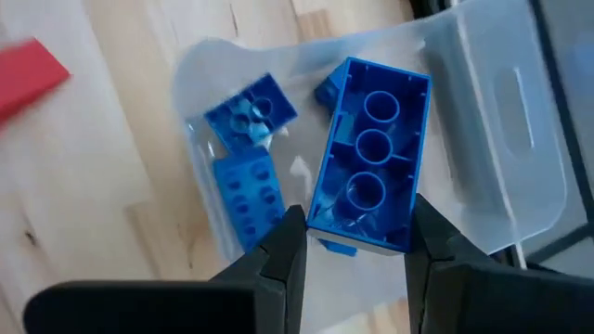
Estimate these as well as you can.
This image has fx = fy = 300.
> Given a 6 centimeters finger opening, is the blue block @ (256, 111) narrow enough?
Yes
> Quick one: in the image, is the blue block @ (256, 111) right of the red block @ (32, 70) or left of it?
right
